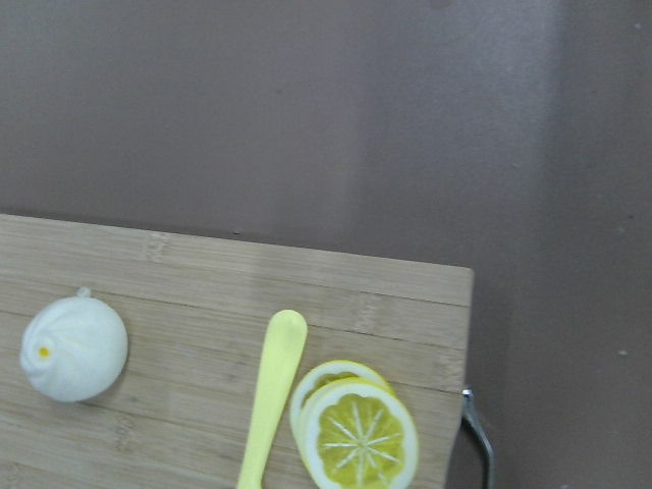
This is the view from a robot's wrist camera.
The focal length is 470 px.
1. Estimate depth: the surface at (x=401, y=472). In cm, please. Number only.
22.7
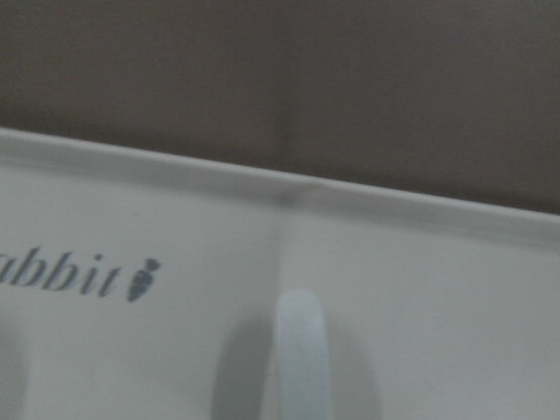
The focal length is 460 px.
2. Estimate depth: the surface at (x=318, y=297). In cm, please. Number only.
17.6
